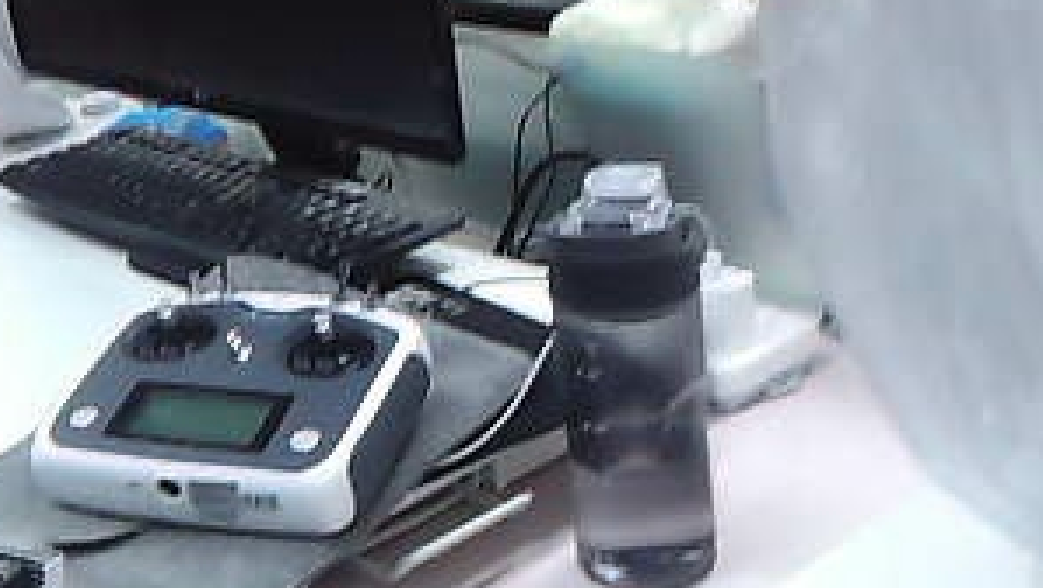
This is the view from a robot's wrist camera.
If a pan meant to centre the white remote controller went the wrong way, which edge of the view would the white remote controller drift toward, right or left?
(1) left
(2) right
1
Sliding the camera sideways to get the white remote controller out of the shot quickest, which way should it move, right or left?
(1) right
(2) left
1
